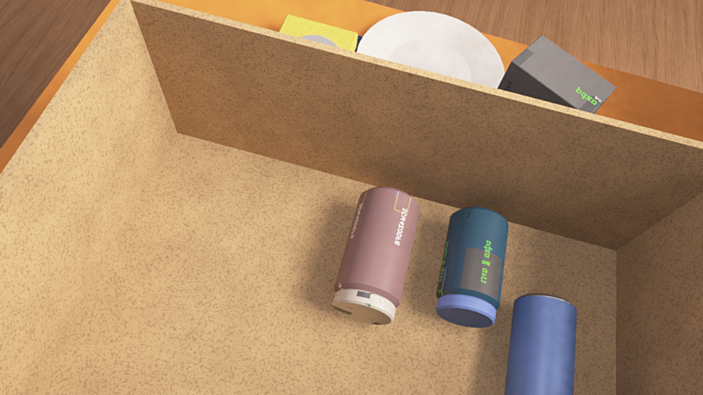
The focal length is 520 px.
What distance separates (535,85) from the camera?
0.57m

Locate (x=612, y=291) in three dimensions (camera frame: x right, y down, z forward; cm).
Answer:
(31.7, 11.4, 62.7)

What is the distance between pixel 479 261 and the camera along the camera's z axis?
554 millimetres

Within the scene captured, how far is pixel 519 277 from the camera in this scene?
62.4 cm

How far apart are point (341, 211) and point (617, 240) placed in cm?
34.0

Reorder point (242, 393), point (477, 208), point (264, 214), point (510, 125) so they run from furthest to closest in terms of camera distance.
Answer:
point (264, 214), point (477, 208), point (242, 393), point (510, 125)

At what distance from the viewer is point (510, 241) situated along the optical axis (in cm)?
64.5

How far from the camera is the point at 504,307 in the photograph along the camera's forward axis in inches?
23.80

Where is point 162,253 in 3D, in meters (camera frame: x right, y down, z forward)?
(-0.219, 0.065, 0.596)

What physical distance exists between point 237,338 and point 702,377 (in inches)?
17.44

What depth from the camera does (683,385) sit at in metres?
0.47

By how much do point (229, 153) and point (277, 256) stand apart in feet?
0.52

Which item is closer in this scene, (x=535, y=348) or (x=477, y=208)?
(x=535, y=348)

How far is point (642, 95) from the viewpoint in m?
0.79

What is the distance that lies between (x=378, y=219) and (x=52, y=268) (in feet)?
1.05

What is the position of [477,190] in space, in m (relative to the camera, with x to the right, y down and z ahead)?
(0.150, -0.008, 0.615)

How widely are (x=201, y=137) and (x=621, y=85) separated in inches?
24.72

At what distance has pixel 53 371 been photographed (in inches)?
20.76

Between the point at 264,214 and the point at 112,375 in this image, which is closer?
the point at 112,375

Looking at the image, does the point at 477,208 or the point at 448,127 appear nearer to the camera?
the point at 448,127

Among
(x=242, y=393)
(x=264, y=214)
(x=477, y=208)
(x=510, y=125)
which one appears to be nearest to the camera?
(x=510, y=125)

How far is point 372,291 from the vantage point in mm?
527

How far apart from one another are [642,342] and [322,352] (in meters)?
0.34
